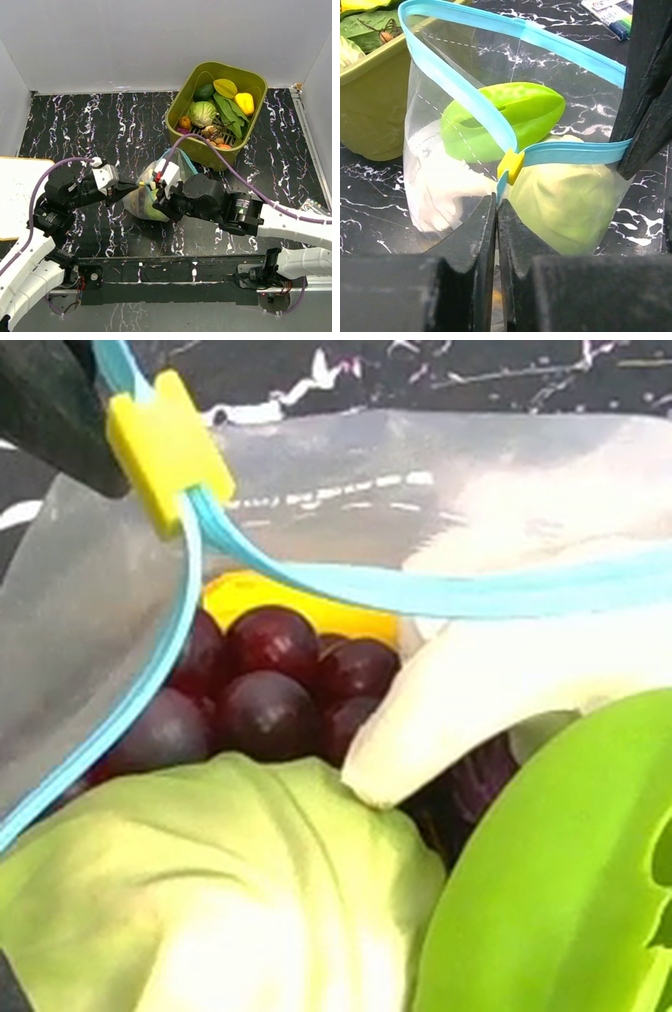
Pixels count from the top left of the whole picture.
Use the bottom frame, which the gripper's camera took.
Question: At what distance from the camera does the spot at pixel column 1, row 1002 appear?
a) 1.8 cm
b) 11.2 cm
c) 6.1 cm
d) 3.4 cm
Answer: b

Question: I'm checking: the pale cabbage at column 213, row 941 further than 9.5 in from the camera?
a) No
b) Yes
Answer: a

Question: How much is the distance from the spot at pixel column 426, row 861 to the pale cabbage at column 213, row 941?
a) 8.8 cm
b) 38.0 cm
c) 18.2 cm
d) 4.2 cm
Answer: d

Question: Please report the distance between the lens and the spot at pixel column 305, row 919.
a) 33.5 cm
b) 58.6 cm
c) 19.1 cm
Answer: c

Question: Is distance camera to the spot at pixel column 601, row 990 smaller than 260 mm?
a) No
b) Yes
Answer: b

